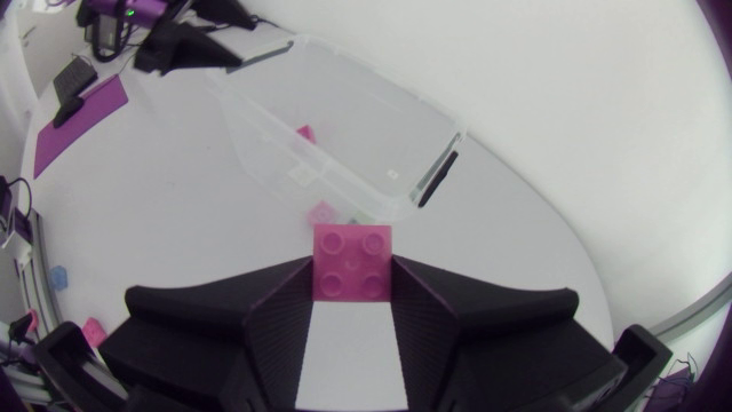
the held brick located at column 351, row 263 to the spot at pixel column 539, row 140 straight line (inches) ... 23
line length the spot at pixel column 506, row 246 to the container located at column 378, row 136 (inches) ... 12
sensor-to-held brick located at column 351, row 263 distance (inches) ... 4
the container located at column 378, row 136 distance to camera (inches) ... 15
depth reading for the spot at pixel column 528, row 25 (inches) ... 14
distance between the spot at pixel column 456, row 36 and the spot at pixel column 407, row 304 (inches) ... 23
